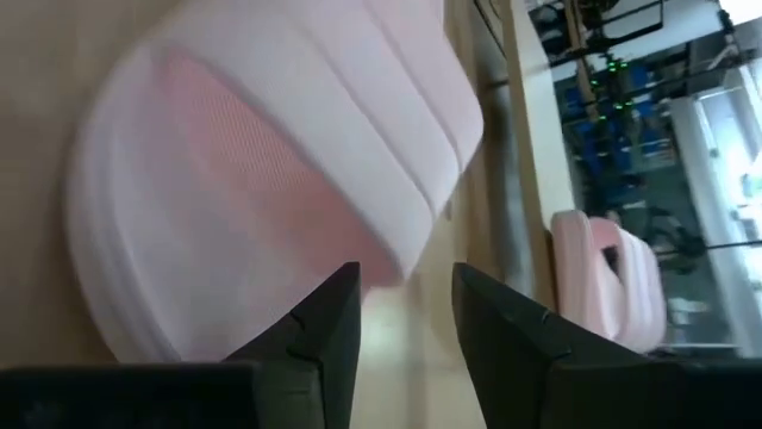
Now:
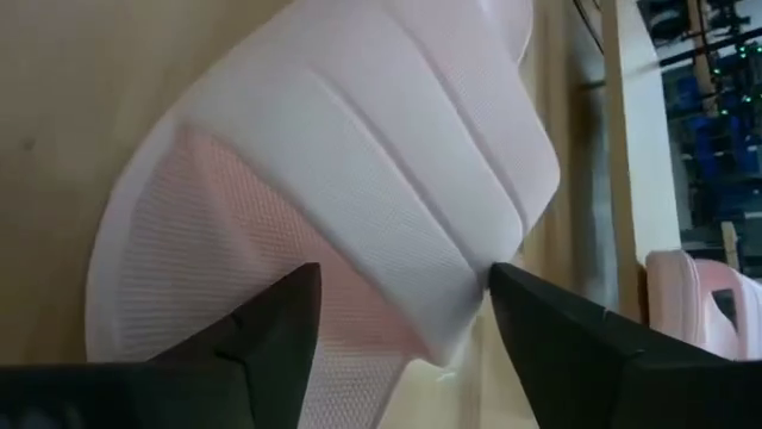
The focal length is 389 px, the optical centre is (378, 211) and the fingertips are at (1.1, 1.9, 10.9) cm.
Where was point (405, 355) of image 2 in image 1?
[366, 288]
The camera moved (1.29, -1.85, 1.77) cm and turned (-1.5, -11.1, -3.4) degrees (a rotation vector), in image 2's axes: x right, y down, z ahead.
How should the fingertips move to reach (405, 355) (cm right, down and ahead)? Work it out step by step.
Match in image 1: (366, 288)
Lens distortion: small
With the camera's turn undone = (366, 288) rotated by (1.5, 11.1, 3.4) degrees = (437, 280)
Parallax in y = 280 - 355 = -75 px
Pixels from centre = 280 - 211 = 69 px
Depth = (focal length · move down - pixels from centre · move ahead) / parallax = (389 · (-1.85) - 69 · 1.77) / (-75) = (-719.65 - 122.13) / (-75) = -841.78 / (-75) = 11.2 cm
Right of the camera = (x - centre x) · depth / focal length = (405 - 378) · 11.2 / 389 = 0.8 cm
Down from the camera = (y - centre y) · depth / focal length = (355 - 211) · 11.2 / 389 = 4.1 cm
Offset = (right, down, depth) - fingertips = (0.8, 4.1, 11.2) - (1.1, 1.9, 10.9) = (-0.3, 2.2, 0.3) cm
Between the fingers? no
